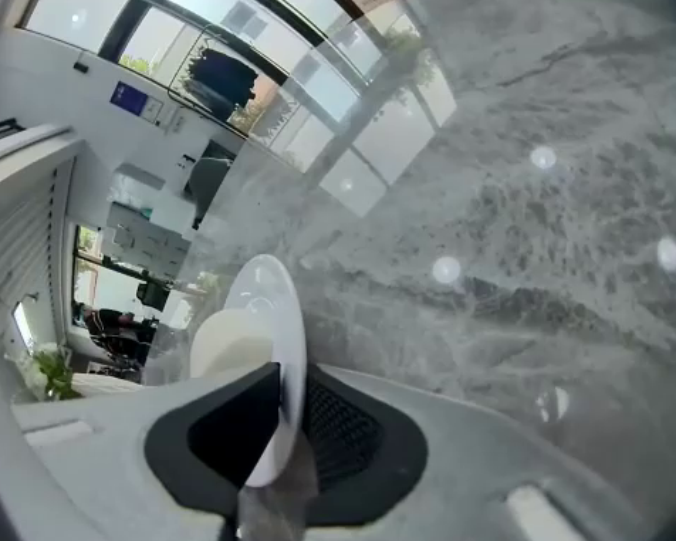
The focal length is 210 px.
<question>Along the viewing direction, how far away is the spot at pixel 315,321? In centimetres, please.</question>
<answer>That's 12.8 centimetres.</answer>
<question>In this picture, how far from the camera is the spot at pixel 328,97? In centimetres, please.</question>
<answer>Close to 21.8 centimetres.</answer>
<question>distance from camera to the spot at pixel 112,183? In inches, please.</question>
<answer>It's roughly 64.9 inches from the lens.</answer>
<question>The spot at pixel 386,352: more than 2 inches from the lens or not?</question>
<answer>Yep.</answer>
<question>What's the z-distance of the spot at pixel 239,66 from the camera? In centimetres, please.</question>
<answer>That's 161.7 centimetres.</answer>
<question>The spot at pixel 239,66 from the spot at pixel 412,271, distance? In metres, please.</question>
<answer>approx 2.907 metres</answer>
